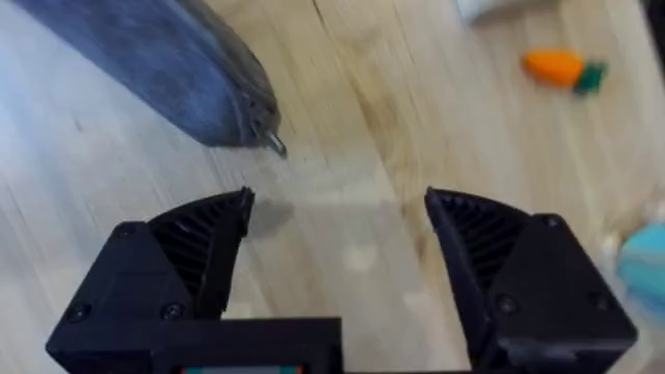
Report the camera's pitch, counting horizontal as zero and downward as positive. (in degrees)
80 degrees
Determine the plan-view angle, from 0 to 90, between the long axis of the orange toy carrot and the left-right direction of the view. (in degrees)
13 degrees
